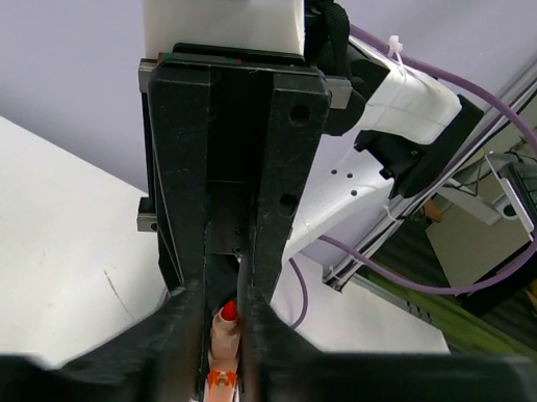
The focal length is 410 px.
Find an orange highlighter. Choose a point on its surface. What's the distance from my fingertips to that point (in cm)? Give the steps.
Where the fingertips would meet: pixel (219, 293), depth: about 14.9 cm
Orange highlighter: pixel (226, 335), depth: about 14.7 cm
Ahead = object depth - fingertip depth = 14.7 - 14.9 = -0.2 cm
Right of the fingertips: about 0.2 cm
Down from the fingertips: about 1.5 cm
Total distance = sqrt(ahead^2 + right^2 + down^2) = sqrt((-0.2)^2 + 0.2^2 + 1.5^2) = 1.5 cm
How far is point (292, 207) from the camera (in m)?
0.156
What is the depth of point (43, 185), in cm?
61.3
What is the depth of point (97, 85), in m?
0.664
